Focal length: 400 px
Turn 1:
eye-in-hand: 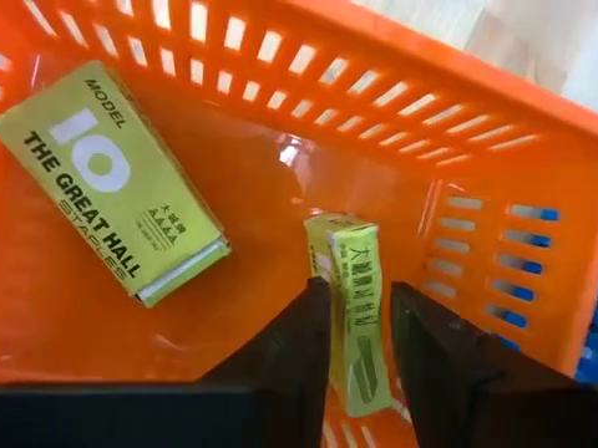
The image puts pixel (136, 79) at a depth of 4.4 inches.
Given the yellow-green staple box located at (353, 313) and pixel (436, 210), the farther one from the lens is pixel (436, 210).
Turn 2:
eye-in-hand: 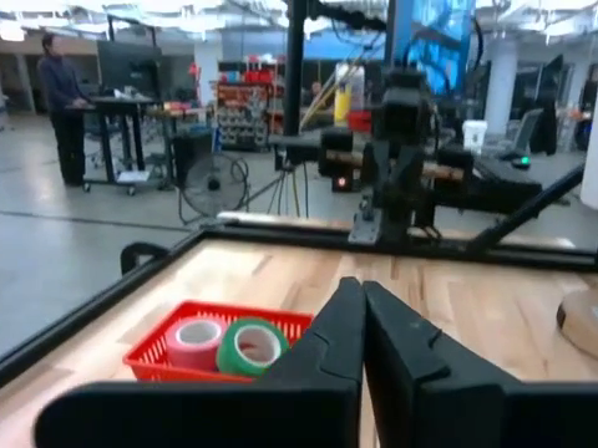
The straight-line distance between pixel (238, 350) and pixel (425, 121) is 13.8 inches.
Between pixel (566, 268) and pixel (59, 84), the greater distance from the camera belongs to pixel (59, 84).
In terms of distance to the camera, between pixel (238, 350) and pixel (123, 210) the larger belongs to pixel (123, 210).
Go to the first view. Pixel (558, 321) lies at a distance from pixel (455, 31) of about 3.9 inches.
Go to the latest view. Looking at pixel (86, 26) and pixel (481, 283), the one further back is pixel (86, 26).
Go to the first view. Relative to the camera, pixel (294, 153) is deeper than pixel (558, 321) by 1.6 inches.
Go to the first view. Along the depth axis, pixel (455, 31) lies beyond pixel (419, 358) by 2.0 inches.
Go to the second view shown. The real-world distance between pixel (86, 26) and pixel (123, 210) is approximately 101.1 inches.
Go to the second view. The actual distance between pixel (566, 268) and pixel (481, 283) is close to 7.0 inches.
